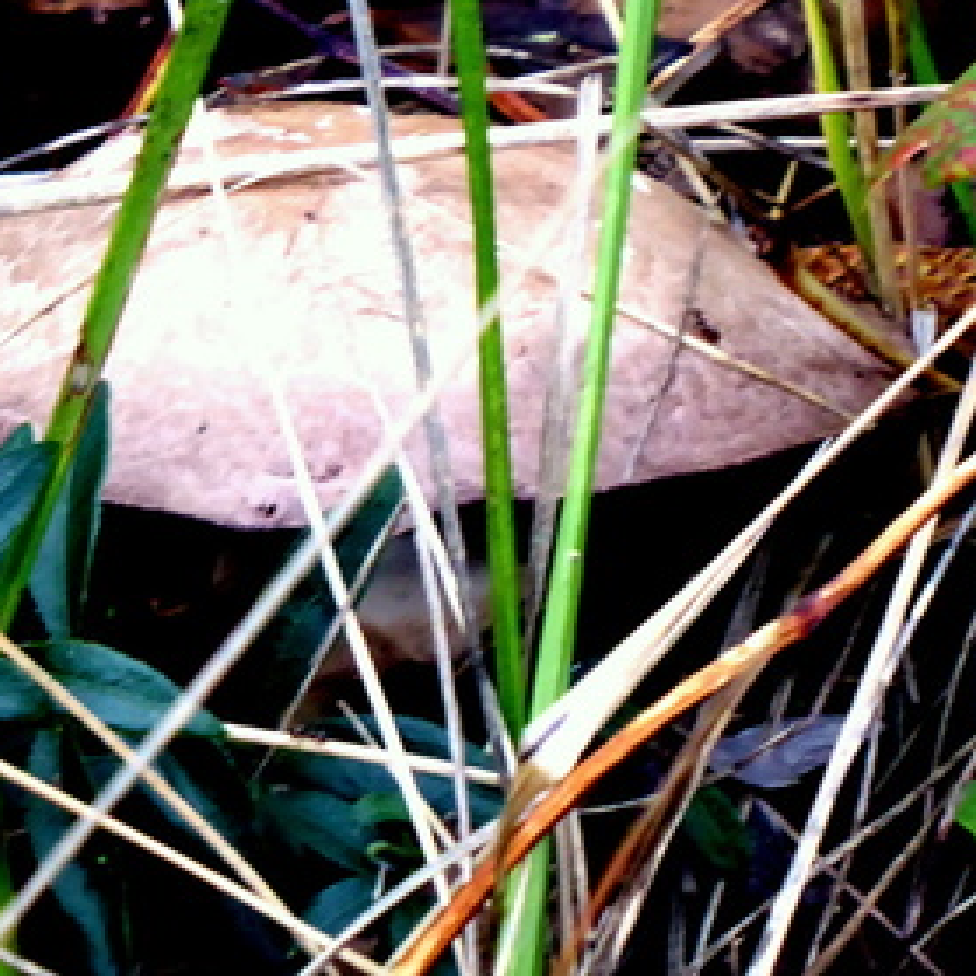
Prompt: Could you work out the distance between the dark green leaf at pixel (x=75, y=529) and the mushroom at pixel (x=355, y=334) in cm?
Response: roughly 3.9 cm

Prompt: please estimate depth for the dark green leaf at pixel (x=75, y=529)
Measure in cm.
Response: The camera is 22.4 cm from the dark green leaf at pixel (x=75, y=529).

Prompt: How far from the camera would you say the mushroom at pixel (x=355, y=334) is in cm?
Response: Close to 24.8 cm.

